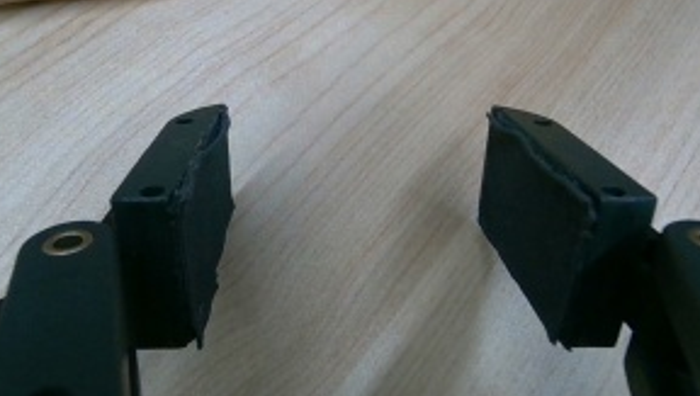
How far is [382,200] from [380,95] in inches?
1.04

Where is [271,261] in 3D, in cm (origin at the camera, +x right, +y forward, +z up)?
(-1.6, 10.4, -1.2)

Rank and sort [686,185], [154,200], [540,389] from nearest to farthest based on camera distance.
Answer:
1. [154,200]
2. [540,389]
3. [686,185]

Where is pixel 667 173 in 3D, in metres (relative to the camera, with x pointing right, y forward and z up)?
(0.072, 0.123, 0.006)

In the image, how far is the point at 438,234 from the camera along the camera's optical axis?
0.110 m

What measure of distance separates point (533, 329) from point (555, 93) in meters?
0.057

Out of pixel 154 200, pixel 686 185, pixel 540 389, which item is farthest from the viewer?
pixel 686 185

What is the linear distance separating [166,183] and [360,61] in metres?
0.070

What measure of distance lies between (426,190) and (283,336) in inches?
1.67

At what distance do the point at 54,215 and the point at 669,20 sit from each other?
6.24 inches

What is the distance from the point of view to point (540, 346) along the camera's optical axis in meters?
0.104

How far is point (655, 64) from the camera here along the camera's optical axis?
136 mm

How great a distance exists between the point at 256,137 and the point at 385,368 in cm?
5.4

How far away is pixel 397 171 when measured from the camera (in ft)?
0.377

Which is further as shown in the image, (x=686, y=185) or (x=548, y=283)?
(x=686, y=185)

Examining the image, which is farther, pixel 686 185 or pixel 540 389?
pixel 686 185

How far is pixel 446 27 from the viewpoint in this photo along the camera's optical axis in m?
0.133

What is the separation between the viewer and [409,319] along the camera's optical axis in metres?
0.103

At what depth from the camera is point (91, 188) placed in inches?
4.14

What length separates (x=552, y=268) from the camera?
2.93 inches

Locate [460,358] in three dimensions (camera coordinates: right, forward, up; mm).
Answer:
(20, 101, -30)

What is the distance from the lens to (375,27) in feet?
0.427

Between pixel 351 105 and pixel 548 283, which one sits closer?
pixel 548 283
